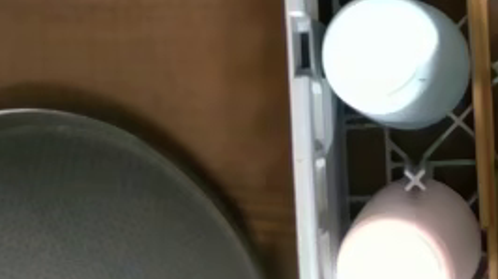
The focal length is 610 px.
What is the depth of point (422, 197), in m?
0.319
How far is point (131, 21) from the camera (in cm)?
42.4
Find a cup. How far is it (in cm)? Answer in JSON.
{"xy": [394, 47], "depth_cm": 28.8}
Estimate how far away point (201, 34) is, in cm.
41.6
